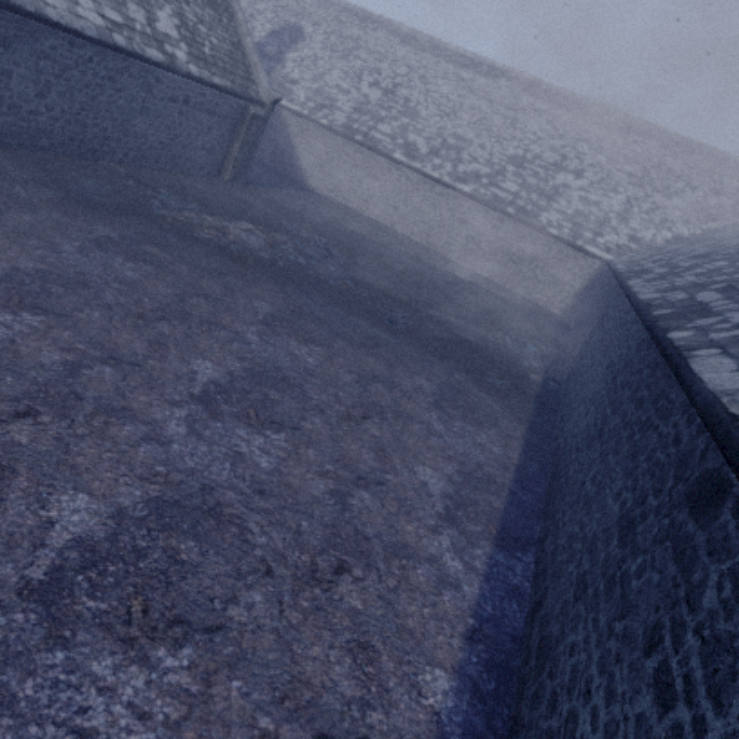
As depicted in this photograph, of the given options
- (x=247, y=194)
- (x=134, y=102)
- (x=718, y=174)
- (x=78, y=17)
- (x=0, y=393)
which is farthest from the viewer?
(x=718, y=174)

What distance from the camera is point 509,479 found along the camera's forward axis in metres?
9.09

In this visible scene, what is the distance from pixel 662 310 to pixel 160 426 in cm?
732

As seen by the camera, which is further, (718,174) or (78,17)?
(718,174)

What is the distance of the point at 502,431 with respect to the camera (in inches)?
422

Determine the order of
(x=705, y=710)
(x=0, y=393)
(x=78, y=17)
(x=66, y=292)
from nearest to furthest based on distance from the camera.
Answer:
(x=705, y=710), (x=0, y=393), (x=66, y=292), (x=78, y=17)

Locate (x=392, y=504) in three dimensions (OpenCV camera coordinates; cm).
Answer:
(22, 157, 689)

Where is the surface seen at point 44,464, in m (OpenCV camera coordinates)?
(-2.84, 0.83, 4.72)

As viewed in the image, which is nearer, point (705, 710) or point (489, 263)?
point (705, 710)

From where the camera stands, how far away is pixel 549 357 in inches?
709

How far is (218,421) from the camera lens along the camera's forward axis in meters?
6.62

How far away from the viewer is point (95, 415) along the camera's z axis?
561 centimetres

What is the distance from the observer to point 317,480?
656cm

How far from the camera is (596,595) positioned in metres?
4.90

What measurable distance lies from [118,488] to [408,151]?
1013 inches

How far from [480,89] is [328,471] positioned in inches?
1140

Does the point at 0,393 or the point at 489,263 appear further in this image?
the point at 489,263

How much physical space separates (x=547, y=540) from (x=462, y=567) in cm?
144

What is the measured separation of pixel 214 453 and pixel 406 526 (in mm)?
2301

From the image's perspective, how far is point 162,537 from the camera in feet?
15.4

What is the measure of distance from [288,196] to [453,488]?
17.9 metres

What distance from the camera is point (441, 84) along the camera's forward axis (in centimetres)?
3038

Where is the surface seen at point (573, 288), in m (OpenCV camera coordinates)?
(8.56, -3.51, 26.43)
